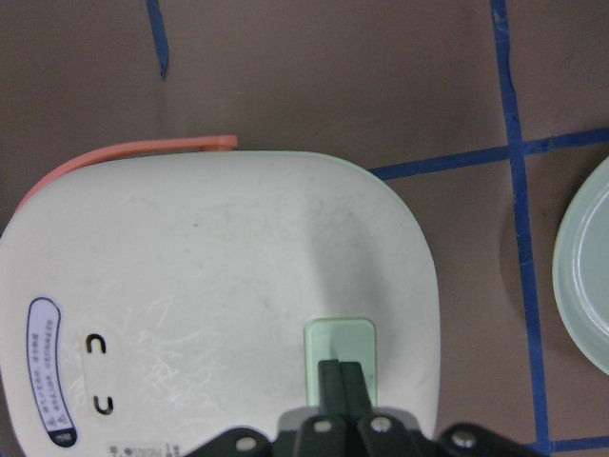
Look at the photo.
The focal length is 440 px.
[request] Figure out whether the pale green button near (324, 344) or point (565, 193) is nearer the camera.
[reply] pale green button near (324, 344)
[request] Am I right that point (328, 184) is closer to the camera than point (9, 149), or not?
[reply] Yes
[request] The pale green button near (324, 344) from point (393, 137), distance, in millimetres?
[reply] 205
